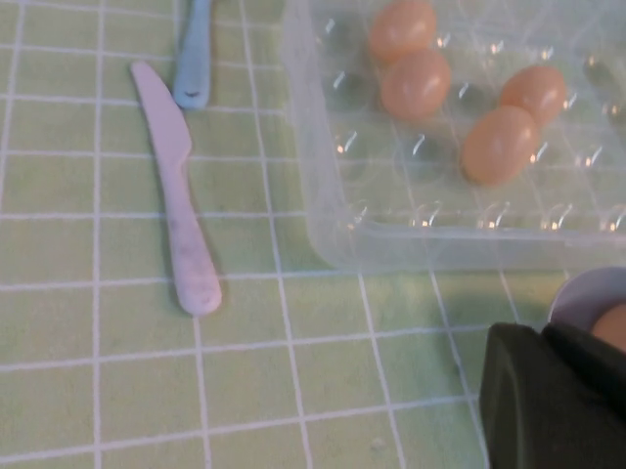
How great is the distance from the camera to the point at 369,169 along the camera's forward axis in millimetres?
371

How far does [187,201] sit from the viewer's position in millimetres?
324

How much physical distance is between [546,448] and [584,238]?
0.303 metres

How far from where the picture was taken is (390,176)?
0.372 m

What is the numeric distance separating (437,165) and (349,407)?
0.556 feet

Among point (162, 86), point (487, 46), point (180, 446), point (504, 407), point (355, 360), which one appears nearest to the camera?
point (504, 407)

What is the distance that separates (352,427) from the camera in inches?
11.53

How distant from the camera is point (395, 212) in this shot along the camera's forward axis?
36.1 cm

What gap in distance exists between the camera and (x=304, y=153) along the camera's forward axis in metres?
0.344

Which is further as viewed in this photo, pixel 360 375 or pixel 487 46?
pixel 487 46

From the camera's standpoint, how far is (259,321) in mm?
307

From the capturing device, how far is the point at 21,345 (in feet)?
0.905

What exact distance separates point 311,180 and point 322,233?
0.110ft

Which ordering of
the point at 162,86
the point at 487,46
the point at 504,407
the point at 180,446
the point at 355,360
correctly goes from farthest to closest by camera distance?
the point at 487,46 → the point at 162,86 → the point at 355,360 → the point at 180,446 → the point at 504,407

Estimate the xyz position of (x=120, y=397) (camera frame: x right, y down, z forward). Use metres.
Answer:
(-0.089, 0.072, 0.275)

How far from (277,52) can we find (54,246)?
0.641 feet

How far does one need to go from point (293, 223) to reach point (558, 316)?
0.161 meters

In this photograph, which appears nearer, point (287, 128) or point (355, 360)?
point (355, 360)

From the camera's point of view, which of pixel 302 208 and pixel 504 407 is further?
pixel 302 208

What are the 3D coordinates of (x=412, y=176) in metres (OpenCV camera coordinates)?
(0.061, -0.041, 0.376)

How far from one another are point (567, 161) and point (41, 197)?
331 millimetres

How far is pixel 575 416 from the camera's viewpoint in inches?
3.08

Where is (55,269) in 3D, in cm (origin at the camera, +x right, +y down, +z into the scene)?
(-12.8, 1.4, 29.6)
